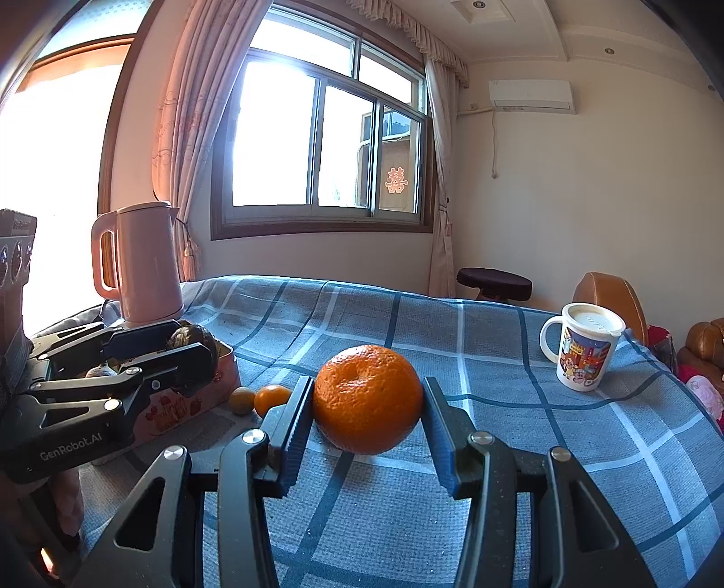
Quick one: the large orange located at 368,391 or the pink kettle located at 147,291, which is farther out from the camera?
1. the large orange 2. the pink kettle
2.
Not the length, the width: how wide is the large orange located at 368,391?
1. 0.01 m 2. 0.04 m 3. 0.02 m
2.
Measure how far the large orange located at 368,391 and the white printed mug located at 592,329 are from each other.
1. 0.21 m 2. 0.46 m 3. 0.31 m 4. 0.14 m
3.
